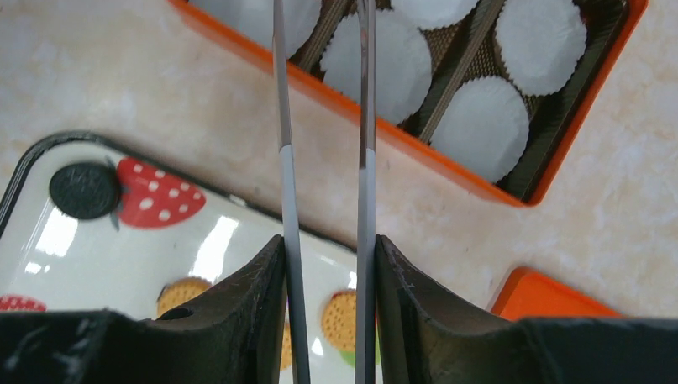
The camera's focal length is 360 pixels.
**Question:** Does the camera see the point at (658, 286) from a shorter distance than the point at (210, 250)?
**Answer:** No

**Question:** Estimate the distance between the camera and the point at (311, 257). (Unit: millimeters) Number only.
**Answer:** 318

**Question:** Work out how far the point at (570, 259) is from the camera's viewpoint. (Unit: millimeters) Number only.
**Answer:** 365

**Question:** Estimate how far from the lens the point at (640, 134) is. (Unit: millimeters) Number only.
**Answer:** 363

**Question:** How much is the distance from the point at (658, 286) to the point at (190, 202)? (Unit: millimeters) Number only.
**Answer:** 487

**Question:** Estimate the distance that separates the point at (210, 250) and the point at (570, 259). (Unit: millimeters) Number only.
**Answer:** 350

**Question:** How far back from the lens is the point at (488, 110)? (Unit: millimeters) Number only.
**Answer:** 318

